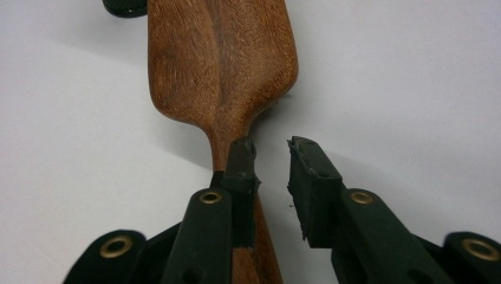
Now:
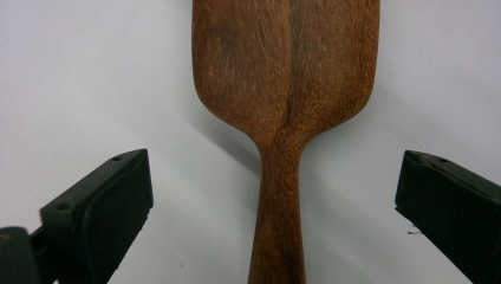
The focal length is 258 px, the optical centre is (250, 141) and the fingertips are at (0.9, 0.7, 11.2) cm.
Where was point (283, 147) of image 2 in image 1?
[223, 122]
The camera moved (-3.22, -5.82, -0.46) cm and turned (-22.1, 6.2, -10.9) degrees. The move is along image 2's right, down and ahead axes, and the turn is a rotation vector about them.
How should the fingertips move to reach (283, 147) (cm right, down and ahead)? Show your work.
Same point in image 1: (223, 122)
Lens distortion: small
With the camera's turn undone = (223, 122) rotated by (22.1, -6.2, 10.9) degrees = (204, 4)
Shift in y = 4 - 147 = -143 px
Pixels from centre = 4 - 141 = -137 px
Depth = (focal length × move down - pixels from centre × move ahead) / shift = (258 × (-5.82) - (-137) × (-0.46)) / (-143) = (-1501.56 - 63.02) / (-143) = -1564.58 / (-143) = 10.9 cm
Right of the camera = (x - centre x) × depth / focal length = (283 - 250) × 10.9 / 258 = 1.4 cm
Down from the camera = (y - centre y) × depth / focal length = (147 - 141) × 10.9 / 258 = 0.3 cm
From the fingertips = (right, down, depth) - fingertips = (1.4, 0.3, 10.9) - (0.9, 0.7, 11.2) = (0.5, -0.4, -0.3) cm
Between the fingers? yes
